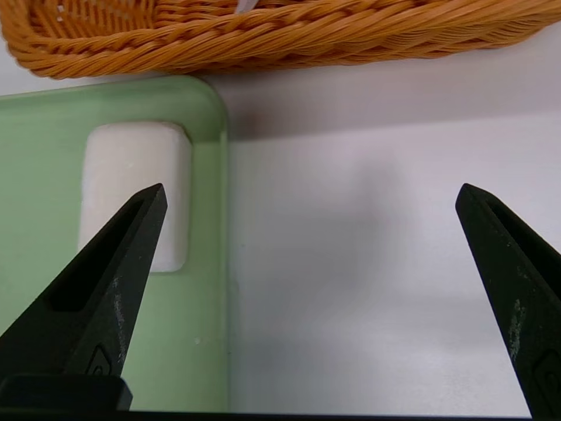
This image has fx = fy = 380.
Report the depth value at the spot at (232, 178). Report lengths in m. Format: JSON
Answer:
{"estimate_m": 0.238}
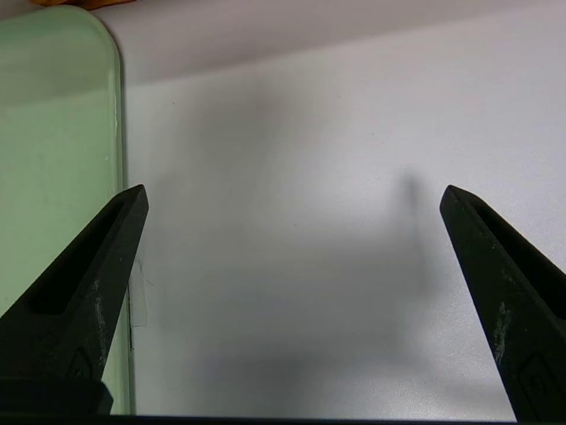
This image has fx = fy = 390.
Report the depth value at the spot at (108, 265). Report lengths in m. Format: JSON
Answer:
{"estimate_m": 0.092}
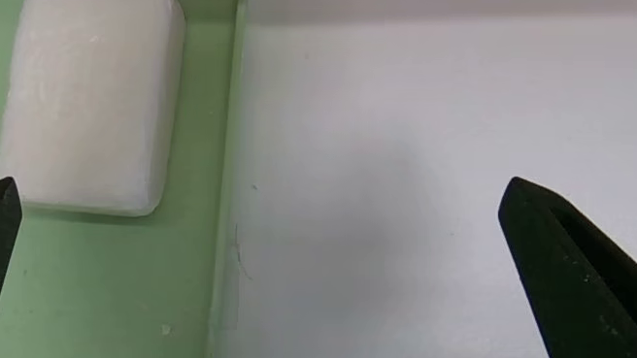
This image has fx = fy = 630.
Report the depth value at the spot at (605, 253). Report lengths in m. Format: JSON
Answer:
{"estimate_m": 0.109}
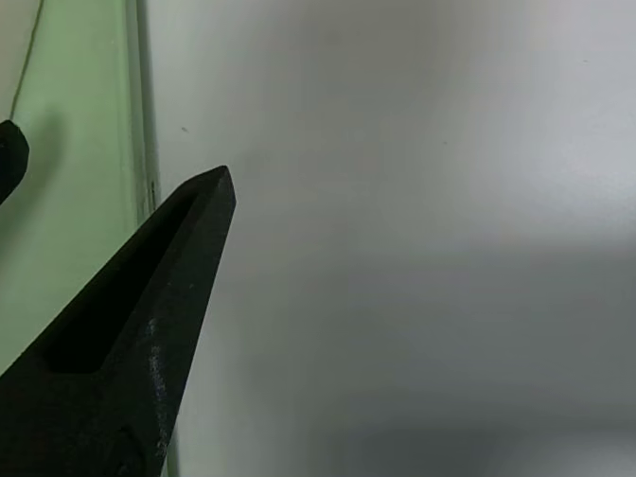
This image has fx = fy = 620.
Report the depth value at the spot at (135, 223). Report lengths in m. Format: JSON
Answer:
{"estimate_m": 0.180}
